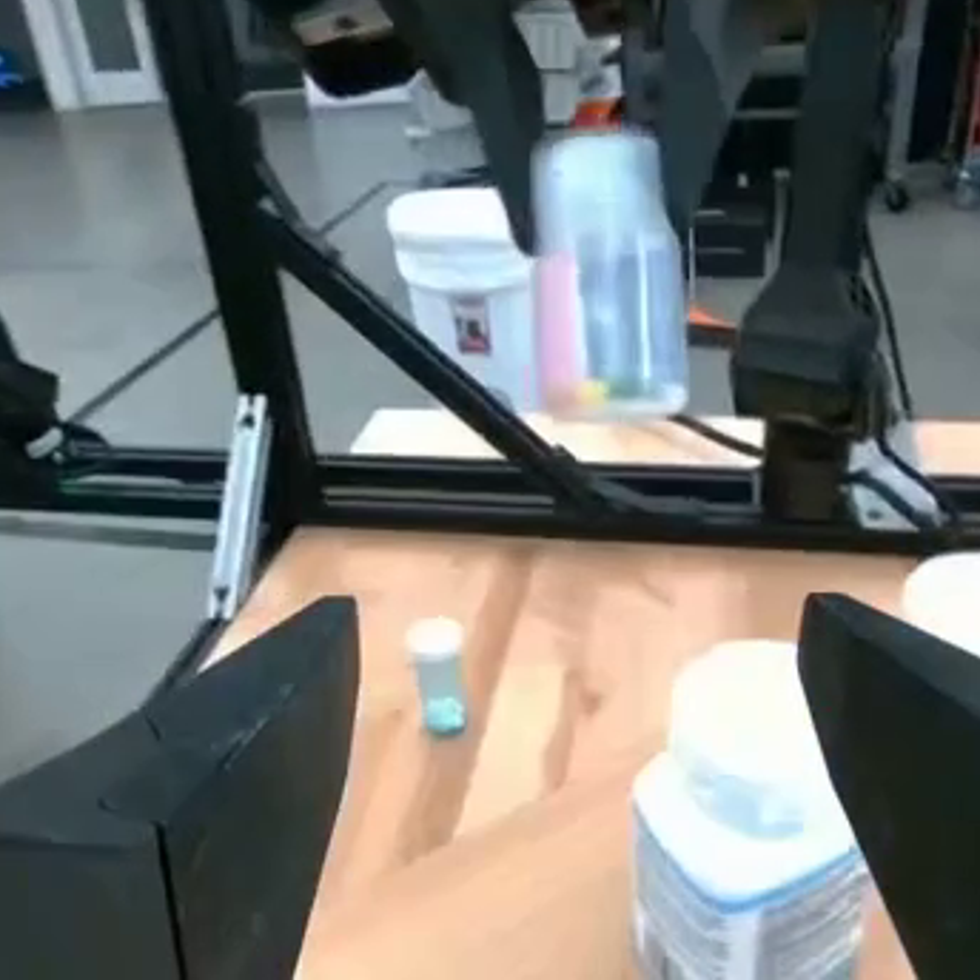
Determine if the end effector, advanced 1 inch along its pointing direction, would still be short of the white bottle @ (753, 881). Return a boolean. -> true
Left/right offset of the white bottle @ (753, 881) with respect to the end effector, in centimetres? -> right: 4.1 centimetres
